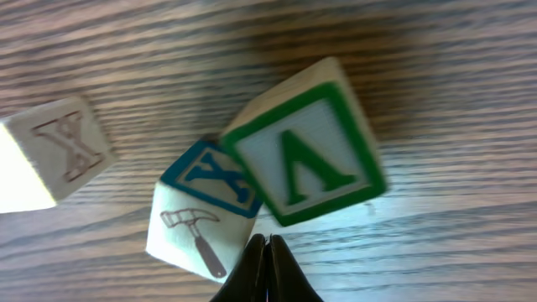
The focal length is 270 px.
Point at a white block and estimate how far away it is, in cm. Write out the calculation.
Pixel: (56, 154)
Edge pixels: (31, 109), (62, 198)
Size in pixels = sqrt((62 - 31)^2 + (198 - 109)^2) = 94 px
True size: about 2.9 cm
Depth = focal length * true size / size in pixels = 270 * 2.9 / 94 = 8.3 cm
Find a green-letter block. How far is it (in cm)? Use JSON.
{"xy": [299, 139], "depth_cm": 5.9}
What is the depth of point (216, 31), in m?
0.082
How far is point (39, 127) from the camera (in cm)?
8.4
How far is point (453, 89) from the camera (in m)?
0.076
